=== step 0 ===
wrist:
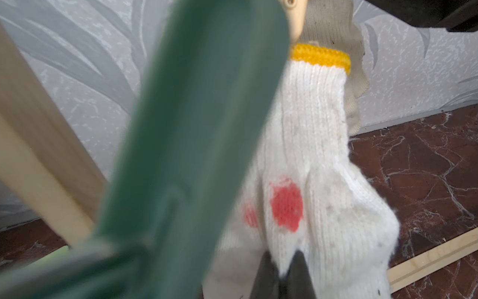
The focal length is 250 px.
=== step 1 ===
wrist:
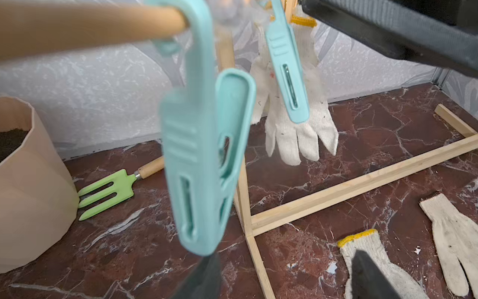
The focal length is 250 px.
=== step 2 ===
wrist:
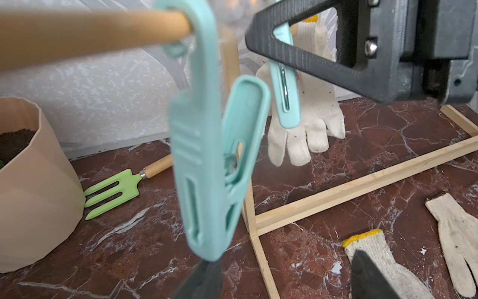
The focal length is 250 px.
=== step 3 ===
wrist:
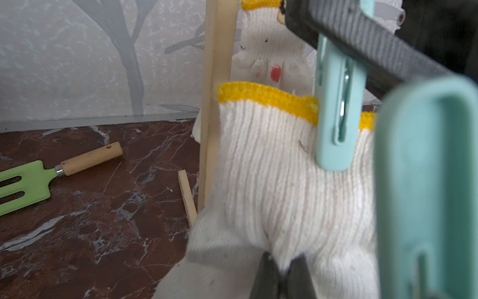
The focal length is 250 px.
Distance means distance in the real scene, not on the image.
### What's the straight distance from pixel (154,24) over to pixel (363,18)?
Estimated: 0.457 metres.

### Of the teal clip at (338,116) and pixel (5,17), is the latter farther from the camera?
yes

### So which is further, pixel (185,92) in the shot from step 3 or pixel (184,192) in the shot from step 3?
That's pixel (185,92) in the shot from step 3.

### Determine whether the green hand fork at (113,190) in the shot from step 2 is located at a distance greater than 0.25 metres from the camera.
yes

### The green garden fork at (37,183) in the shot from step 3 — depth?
Approximately 0.432 metres.

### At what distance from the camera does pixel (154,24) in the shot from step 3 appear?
It's about 0.445 metres away.

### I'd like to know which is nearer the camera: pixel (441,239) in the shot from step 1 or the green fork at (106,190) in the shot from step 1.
It's pixel (441,239) in the shot from step 1.

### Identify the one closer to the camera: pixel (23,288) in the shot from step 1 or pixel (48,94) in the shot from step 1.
Should be pixel (23,288) in the shot from step 1.

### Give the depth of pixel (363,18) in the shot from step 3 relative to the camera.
Estimated at 0.059 metres.

